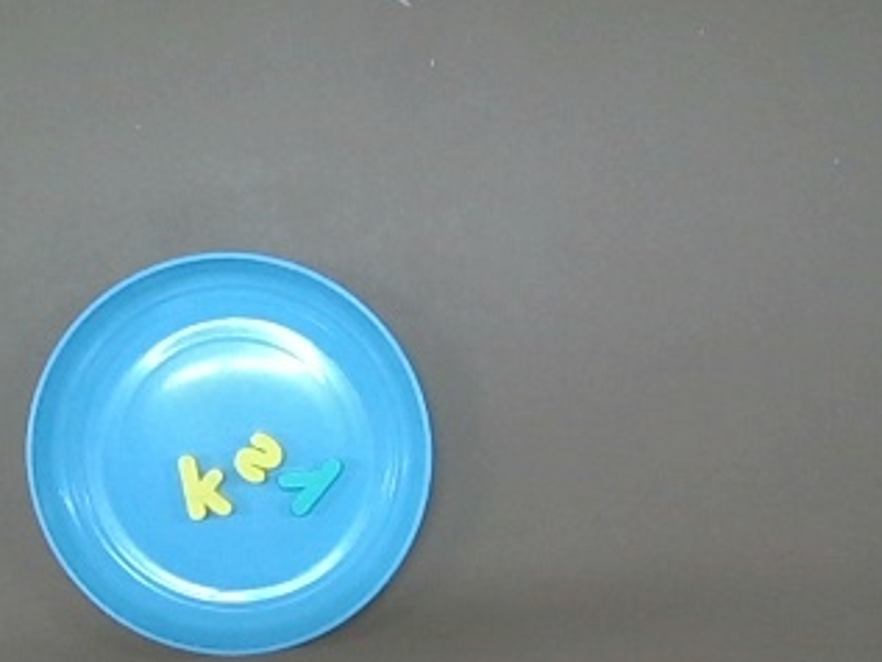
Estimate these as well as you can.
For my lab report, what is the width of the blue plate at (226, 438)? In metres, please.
About 0.195 metres across.

